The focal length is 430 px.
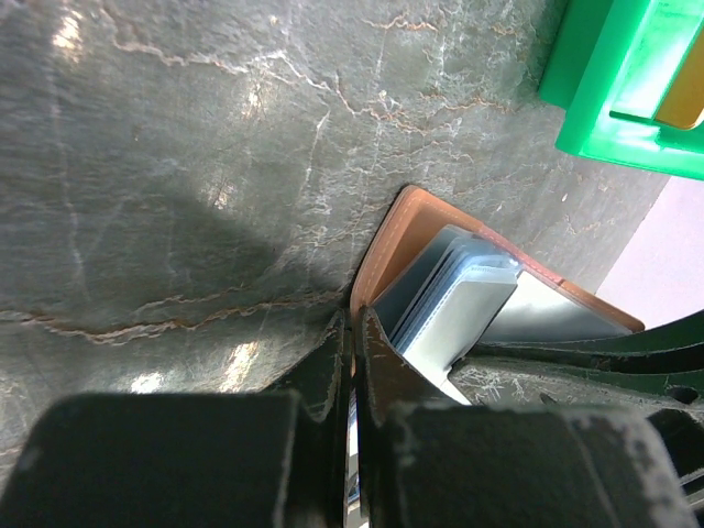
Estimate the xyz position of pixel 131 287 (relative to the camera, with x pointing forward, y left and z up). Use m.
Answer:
(0.087, 0.046, -0.005)

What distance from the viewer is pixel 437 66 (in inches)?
4.73

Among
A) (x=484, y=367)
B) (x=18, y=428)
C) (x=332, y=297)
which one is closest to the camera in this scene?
(x=18, y=428)

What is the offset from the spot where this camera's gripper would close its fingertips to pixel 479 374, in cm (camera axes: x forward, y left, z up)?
(2.1, -5.0, -2.4)

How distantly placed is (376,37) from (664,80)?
99mm

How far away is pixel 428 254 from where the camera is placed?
156 mm

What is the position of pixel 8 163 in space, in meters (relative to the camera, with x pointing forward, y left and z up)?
(0.062, 0.051, 0.015)

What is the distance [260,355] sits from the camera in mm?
129

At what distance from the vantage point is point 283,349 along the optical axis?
0.445 feet

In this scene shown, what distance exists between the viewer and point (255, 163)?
0.093 metres

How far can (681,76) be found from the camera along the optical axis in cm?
13.3

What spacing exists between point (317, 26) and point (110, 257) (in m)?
0.061

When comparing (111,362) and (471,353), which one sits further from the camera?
(471,353)

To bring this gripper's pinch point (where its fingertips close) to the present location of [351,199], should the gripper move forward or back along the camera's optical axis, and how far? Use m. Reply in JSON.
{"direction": "back", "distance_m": 0.026}

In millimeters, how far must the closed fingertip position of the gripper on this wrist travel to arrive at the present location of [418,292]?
26

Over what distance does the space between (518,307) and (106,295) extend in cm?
15.1

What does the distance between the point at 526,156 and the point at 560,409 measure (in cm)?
18.5

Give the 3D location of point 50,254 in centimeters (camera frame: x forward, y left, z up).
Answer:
(7.2, 5.2, 0.2)

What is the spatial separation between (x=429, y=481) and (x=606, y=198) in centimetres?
41.1

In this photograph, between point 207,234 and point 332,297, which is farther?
point 332,297

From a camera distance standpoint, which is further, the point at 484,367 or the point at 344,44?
the point at 484,367

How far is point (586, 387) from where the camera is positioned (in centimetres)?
16.1

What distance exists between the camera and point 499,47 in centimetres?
13.8

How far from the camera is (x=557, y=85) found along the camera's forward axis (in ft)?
0.534

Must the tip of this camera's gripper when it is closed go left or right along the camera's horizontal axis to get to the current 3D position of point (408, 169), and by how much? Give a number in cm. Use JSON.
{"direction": "right", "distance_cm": 1.8}

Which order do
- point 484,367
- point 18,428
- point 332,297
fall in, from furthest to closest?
point 484,367
point 332,297
point 18,428
